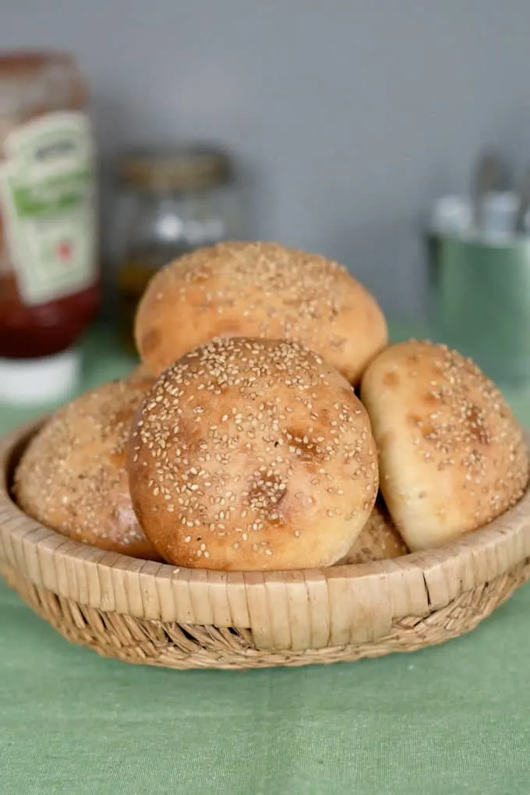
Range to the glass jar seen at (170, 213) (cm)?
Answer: 88.3 cm
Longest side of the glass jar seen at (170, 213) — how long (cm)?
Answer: 12.0 cm
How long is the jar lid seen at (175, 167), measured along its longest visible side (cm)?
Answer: 6.6 cm
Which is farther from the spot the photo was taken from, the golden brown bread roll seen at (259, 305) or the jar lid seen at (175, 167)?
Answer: the jar lid
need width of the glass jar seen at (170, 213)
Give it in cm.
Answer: 7.8 cm
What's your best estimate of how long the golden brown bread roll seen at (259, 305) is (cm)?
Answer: 10.0 cm
